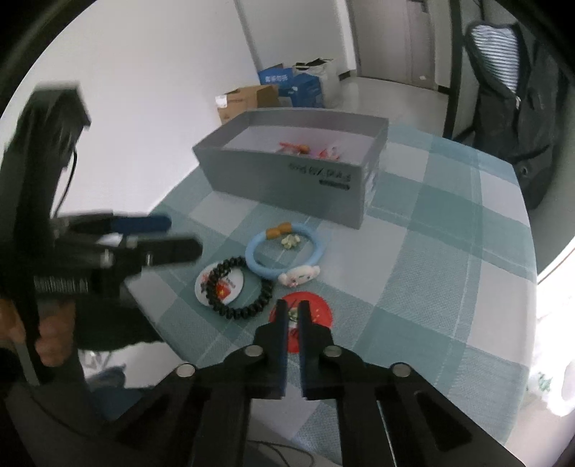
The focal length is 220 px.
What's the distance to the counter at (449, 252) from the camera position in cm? 14.7 cm.
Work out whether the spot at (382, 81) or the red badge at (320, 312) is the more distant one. The spot at (382, 81).
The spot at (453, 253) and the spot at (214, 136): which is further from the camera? The spot at (214, 136).
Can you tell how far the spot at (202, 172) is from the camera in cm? 28.2 cm.
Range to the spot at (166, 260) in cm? 11.3 cm.
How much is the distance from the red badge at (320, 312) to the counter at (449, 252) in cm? 11.6 cm.
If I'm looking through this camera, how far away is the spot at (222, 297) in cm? 15.8 cm.
